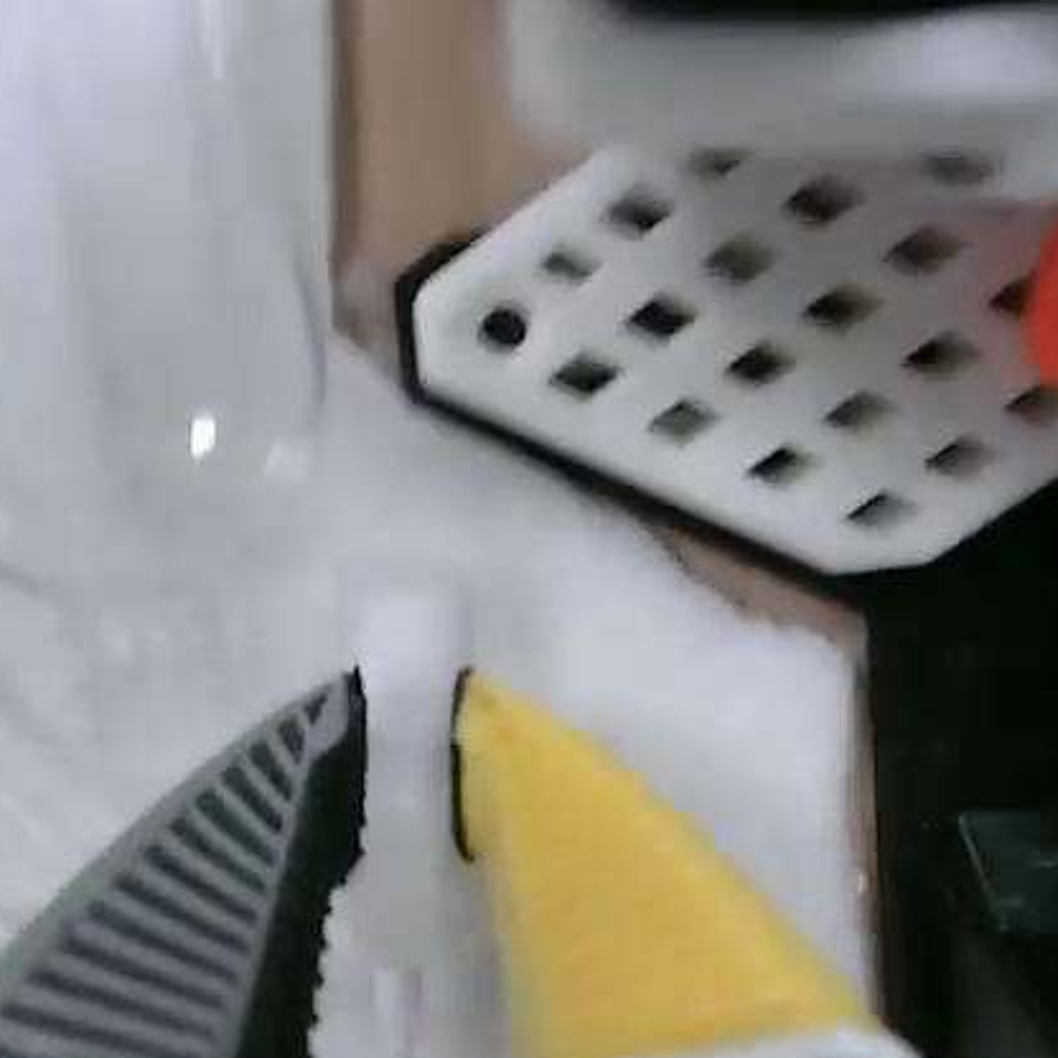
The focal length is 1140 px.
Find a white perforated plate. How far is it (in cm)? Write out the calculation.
Location: (779, 347)
Opposite edges: (730, 530), (836, 166)
Size in pixels = sqrt((836 - 730)**2 + (530 - 166)**2) = 379 px
True size ~ 3.4 cm
Depth = focal length * true size / size in pixels = 1140 * 3.4 / 379 = 10.2 cm
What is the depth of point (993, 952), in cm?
11.9
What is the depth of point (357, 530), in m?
0.132
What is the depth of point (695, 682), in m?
0.131
